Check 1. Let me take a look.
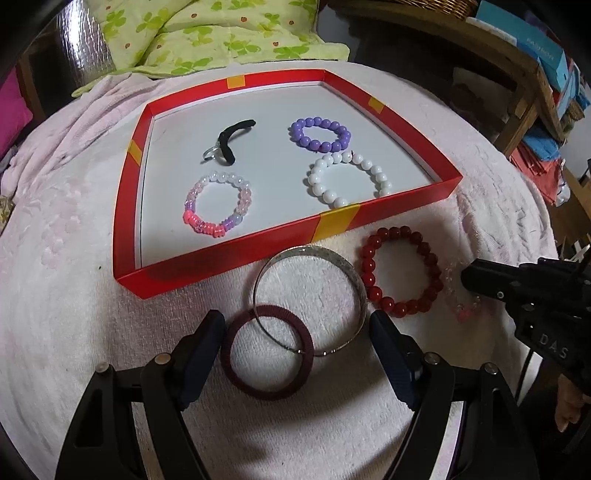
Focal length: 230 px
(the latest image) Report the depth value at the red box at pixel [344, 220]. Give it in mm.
~130 millimeters
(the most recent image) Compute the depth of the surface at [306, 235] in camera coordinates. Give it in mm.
~128 millimeters
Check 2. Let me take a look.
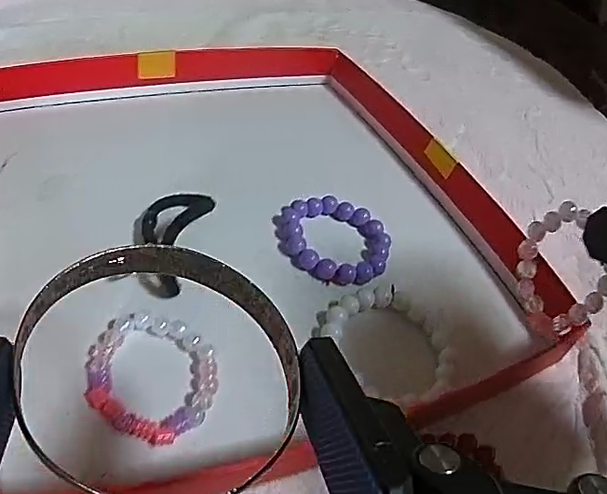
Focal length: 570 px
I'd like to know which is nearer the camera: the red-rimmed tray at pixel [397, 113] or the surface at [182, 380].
The surface at [182, 380]
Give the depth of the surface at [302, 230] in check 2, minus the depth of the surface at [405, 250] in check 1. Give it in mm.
134 millimeters
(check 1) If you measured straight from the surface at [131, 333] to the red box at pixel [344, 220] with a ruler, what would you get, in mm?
~149 millimeters
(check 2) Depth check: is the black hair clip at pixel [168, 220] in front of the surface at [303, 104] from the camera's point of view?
Yes
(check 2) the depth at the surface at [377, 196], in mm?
~327 millimeters
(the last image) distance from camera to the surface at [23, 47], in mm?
~392 millimeters
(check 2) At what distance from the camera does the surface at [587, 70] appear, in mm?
~836 millimeters
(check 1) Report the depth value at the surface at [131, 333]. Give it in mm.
~108 millimeters
